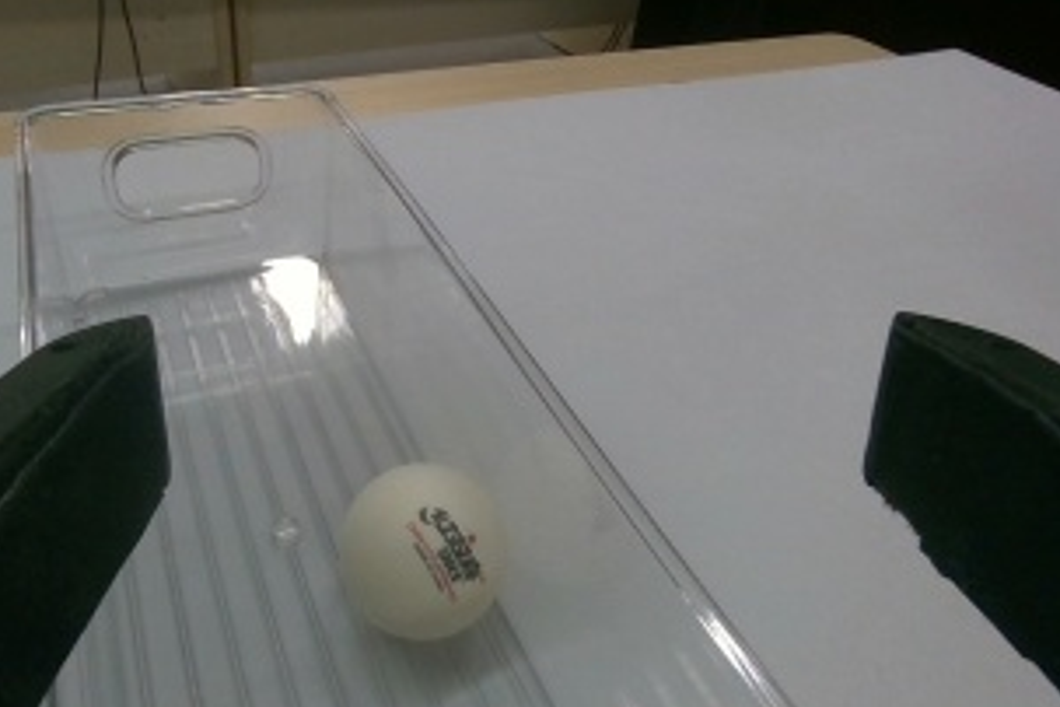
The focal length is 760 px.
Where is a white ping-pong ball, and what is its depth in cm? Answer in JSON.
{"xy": [425, 551], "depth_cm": 16.7}
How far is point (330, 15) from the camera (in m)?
1.533
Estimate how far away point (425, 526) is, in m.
0.169
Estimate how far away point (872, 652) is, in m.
0.199
